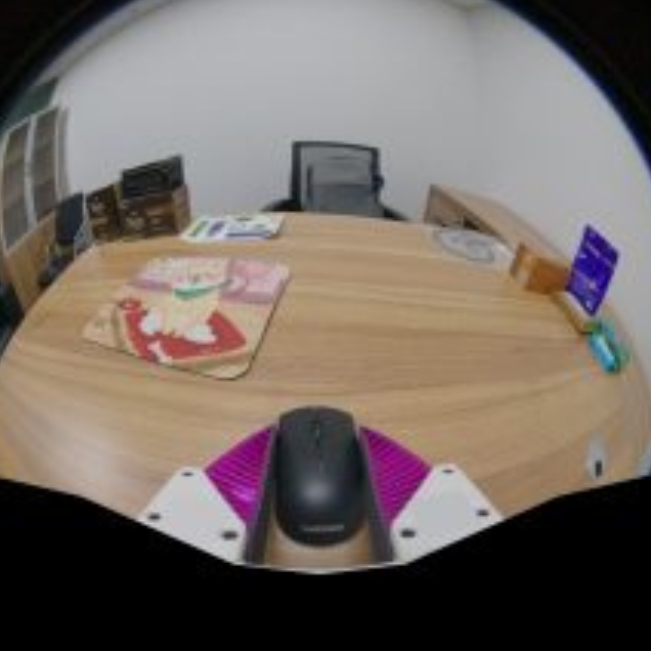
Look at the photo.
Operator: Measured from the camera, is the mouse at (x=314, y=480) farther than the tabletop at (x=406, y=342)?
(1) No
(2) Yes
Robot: (1)
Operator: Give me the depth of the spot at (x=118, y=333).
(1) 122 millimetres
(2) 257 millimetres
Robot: (2)
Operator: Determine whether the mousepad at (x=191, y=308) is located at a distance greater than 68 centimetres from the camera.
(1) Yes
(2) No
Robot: (2)
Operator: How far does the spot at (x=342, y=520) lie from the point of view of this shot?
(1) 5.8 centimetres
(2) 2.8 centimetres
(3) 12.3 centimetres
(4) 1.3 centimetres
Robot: (3)
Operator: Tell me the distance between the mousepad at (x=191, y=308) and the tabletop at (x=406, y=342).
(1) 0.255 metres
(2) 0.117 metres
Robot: (1)
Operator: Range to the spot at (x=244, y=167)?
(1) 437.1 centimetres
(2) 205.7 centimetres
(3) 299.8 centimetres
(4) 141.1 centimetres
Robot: (4)
